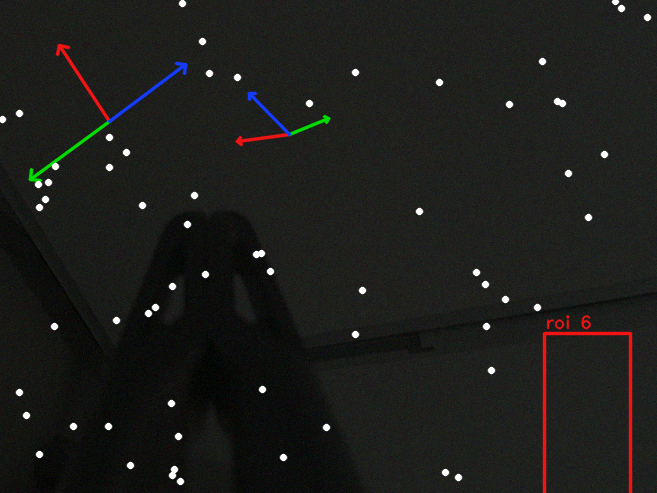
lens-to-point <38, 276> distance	89.9 cm
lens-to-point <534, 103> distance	71.0 cm
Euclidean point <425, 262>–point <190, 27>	38.2 cm
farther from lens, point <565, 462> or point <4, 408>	Point <565, 462>
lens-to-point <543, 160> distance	75.1 cm
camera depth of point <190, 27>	64.8 cm
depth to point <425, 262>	83.0 cm
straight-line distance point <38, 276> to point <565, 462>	77.2 cm
